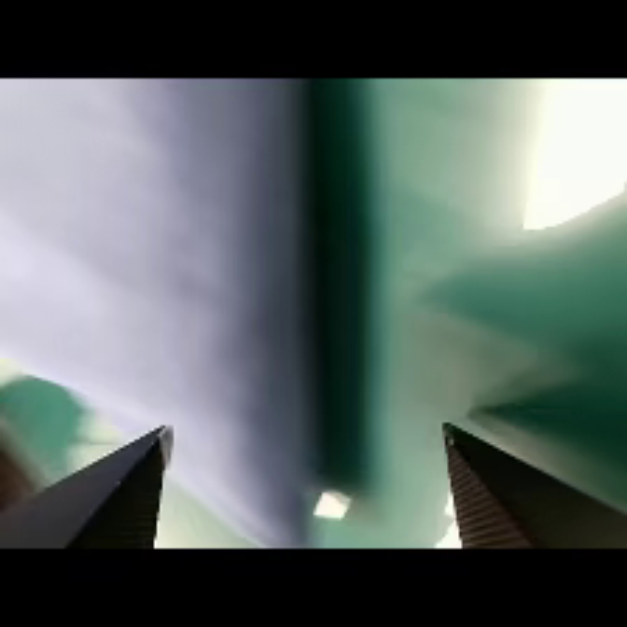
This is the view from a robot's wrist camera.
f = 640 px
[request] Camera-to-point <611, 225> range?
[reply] 3.5 inches
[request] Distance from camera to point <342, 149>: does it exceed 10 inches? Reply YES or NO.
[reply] NO
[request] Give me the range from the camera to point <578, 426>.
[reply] 4.2 inches
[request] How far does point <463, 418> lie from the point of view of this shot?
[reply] 4.8 inches
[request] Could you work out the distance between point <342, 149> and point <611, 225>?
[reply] 1.9 inches
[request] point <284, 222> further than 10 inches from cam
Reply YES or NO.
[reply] NO
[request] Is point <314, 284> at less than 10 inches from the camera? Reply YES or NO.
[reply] YES
